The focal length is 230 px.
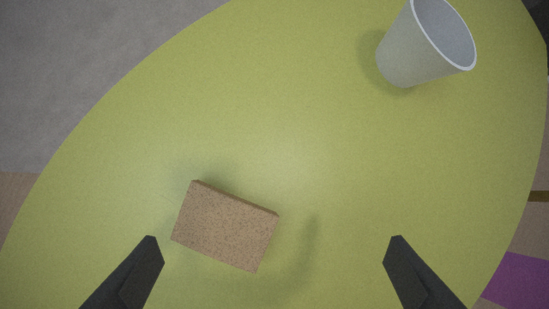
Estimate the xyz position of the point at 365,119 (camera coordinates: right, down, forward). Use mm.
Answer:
(82, -31, 191)

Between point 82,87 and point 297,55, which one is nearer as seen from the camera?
point 297,55

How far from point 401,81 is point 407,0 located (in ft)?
0.259

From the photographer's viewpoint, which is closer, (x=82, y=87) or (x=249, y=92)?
(x=249, y=92)

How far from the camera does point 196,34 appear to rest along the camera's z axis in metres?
0.180

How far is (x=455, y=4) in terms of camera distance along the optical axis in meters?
0.236

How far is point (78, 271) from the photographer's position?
146 mm

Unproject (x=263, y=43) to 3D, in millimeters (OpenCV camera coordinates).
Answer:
(-10, -99, 187)

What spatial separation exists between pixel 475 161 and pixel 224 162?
0.293 meters

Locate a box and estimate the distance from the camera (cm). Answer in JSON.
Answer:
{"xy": [224, 227], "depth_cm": 14.7}

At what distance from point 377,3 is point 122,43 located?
61.3 centimetres

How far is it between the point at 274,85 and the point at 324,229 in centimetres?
12.7

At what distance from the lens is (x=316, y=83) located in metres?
0.189

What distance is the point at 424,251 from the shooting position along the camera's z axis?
188mm

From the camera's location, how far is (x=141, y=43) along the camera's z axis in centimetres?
53.7

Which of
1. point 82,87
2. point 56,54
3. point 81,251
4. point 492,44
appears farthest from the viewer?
point 82,87

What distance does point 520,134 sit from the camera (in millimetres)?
232

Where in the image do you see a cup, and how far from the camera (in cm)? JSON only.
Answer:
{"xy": [416, 51], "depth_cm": 13.6}

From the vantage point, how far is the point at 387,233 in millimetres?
185
